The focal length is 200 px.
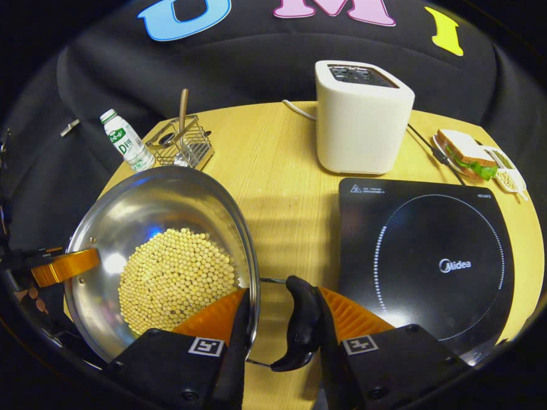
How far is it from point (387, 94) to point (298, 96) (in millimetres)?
474

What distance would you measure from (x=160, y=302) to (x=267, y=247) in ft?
0.52

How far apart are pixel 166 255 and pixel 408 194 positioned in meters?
0.31

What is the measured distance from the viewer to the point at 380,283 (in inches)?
6.22

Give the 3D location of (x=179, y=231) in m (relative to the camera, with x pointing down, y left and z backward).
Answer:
(0.037, 0.116, -0.223)

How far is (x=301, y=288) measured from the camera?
115 mm

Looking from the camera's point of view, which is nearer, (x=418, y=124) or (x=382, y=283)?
(x=382, y=283)

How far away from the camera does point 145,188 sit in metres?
0.20

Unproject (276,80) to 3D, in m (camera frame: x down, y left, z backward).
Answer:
(-0.448, -0.007, -0.515)

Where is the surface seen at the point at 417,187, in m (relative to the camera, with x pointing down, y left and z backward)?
(-0.026, -0.192, -0.214)

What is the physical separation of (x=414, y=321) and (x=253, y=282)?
166 mm

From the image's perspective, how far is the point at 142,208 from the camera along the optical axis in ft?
0.70

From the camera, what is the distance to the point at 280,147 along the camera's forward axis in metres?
0.38

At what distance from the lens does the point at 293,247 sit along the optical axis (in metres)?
0.25

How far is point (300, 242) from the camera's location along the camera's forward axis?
0.25 metres

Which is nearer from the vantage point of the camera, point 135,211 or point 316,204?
point 135,211

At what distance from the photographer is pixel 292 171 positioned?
332mm

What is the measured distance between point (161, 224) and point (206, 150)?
0.690 ft

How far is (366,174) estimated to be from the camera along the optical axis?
0.982 feet

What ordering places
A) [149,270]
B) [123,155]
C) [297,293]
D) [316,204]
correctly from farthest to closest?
[123,155] → [316,204] → [149,270] → [297,293]

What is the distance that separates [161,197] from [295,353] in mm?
217

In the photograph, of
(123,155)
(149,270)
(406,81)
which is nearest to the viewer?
(149,270)

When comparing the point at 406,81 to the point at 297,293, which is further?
the point at 406,81
